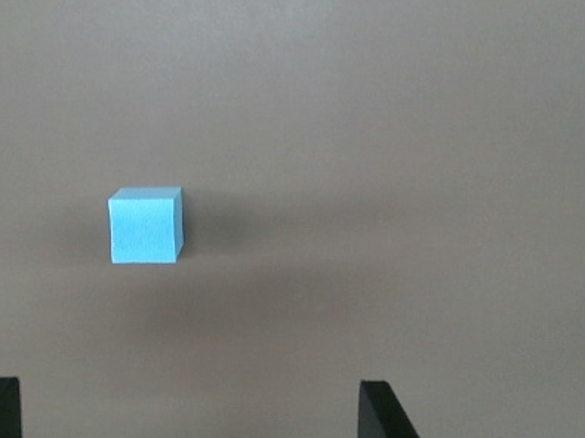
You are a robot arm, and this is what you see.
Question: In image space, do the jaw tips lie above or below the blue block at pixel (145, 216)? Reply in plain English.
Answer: The jaw tips appear below the blue block at pixel (145, 216) in the image.

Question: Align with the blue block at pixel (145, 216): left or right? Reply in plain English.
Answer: Left!

